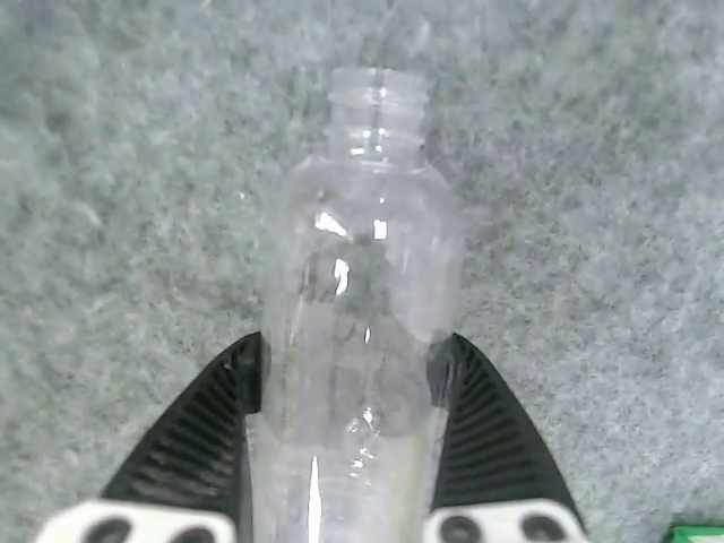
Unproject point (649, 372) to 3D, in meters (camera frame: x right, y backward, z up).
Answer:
(0.084, -0.155, -0.030)

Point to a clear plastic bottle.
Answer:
(362, 226)

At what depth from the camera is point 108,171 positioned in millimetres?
117

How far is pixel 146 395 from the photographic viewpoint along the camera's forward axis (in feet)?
0.433

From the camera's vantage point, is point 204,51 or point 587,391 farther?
point 587,391

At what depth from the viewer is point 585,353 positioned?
0.493 feet

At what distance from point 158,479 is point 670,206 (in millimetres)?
138

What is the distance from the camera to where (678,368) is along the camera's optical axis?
0.156m

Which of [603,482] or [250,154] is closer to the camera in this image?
[250,154]

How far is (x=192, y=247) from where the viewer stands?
124 millimetres

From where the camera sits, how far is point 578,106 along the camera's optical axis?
0.417ft

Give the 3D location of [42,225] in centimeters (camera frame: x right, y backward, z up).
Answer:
(-7.6, -11.9, 1.1)

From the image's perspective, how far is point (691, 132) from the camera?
13.3cm

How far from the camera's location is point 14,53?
0.342 feet

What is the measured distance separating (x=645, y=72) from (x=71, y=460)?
0.589 ft

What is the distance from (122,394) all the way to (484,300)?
0.099m

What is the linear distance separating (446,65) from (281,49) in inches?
1.50
